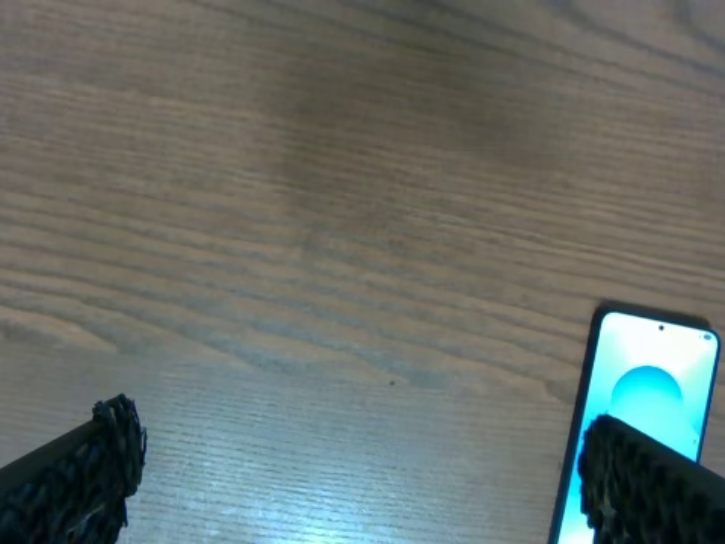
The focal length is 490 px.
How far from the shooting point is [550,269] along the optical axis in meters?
0.285

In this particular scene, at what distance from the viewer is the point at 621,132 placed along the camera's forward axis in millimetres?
290

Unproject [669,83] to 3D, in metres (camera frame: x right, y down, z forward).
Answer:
(0.185, -0.113, 0.293)

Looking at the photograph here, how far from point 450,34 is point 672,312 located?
20.9 centimetres

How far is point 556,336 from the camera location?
284 millimetres

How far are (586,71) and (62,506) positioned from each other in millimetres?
318

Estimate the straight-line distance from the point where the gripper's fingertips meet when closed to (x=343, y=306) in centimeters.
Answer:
18.0

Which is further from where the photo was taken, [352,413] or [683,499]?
[352,413]

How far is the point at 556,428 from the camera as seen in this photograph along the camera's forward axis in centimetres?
28.3

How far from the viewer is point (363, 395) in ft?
0.901

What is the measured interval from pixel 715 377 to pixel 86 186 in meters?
0.369

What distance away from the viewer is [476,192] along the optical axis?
282mm

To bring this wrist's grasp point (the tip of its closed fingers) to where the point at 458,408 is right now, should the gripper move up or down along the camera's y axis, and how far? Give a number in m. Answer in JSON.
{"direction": "down", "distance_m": 0.044}

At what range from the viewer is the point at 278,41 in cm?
27.4

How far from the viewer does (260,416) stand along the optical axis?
27.0 cm

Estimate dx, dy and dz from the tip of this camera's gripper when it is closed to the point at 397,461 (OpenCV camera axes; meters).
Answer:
(0.021, 0.073, 0.181)

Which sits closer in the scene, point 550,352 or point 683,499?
point 683,499

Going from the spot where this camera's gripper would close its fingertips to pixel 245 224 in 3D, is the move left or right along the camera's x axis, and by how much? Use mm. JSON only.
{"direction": "left", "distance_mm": 63}

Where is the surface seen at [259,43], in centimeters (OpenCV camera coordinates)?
(-5.8, -12.8, 27.3)

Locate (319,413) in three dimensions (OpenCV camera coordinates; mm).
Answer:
(-24, 79, 273)

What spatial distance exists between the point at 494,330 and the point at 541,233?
0.062 metres

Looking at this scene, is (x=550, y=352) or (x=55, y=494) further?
(x=550, y=352)

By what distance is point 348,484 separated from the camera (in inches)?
10.76

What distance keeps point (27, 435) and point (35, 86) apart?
188 millimetres

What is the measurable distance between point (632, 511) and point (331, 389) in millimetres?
202
